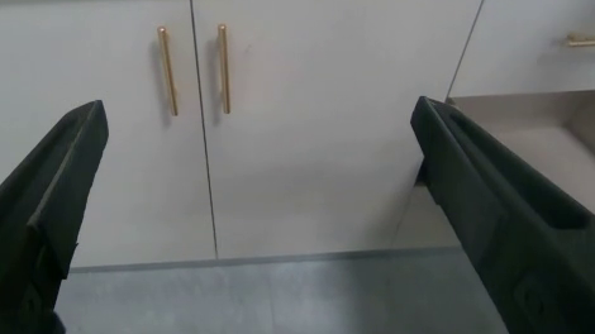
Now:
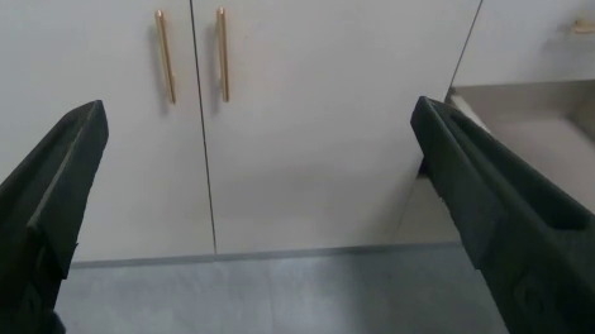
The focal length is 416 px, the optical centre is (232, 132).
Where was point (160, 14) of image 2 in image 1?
[162, 30]
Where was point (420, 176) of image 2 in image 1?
[419, 182]
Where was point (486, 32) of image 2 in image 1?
[482, 45]
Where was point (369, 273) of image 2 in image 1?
[367, 277]
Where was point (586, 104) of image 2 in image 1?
[582, 113]
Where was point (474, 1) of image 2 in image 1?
[469, 16]
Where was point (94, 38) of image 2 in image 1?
[98, 52]
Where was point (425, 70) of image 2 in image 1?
[422, 81]
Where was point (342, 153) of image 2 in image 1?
[341, 162]
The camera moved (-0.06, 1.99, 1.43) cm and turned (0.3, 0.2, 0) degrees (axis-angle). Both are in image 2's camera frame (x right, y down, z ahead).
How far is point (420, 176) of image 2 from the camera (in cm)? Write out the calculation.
Match in image 1: (419, 182)
Lens distortion: small
With the camera's turn undone = (419, 182) rotated by (-0.3, -0.2, 0) degrees = (417, 184)
Parallax in y = 184 - 176 = 8 px, too small to triangulate
Depth by eye ~ 80.3 cm
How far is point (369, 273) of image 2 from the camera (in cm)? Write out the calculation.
Match in image 1: (367, 277)
Lens distortion: small
With the camera's turn undone = (367, 277) rotated by (-0.3, -0.2, 0) degrees = (366, 279)
Parallax in y = 279 - 273 = 6 px, too small to triangulate
Depth by eye ~ 101.5 cm
